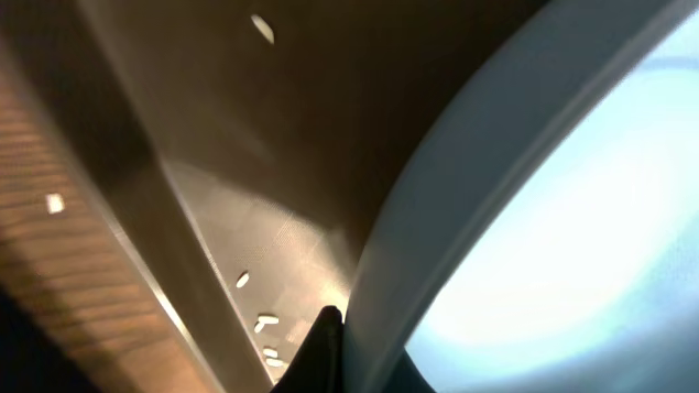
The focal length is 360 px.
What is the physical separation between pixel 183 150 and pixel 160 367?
0.311ft

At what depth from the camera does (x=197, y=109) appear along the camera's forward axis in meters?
0.094

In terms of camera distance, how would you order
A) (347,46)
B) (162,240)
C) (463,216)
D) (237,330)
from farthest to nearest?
(237,330), (162,240), (347,46), (463,216)

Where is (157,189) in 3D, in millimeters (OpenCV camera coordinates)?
(-55, -2, 103)

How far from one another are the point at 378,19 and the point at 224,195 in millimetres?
65

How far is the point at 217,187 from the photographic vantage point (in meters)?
0.105

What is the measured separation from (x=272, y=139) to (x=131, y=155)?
1.52 inches

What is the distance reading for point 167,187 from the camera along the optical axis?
104mm

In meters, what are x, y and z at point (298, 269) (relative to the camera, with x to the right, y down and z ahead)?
(-0.017, 0.025, 0.123)

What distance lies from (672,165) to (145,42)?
0.160 m

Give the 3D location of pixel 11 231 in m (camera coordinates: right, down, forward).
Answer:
(-0.100, 0.010, 0.105)

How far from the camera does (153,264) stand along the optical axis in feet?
0.378

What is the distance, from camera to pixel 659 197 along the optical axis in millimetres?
121

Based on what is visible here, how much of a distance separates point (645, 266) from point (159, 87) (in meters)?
0.178

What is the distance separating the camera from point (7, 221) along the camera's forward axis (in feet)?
0.340

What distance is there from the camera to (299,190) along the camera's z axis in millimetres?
109

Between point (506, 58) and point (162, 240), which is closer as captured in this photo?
point (506, 58)

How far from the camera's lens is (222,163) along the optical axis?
10.2cm

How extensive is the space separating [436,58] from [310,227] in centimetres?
6.2

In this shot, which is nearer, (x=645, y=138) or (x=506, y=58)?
(x=506, y=58)

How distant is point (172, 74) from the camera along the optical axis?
0.089 metres

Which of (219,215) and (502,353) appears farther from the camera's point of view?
(502,353)

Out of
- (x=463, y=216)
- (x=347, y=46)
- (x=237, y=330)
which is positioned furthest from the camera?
(x=237, y=330)
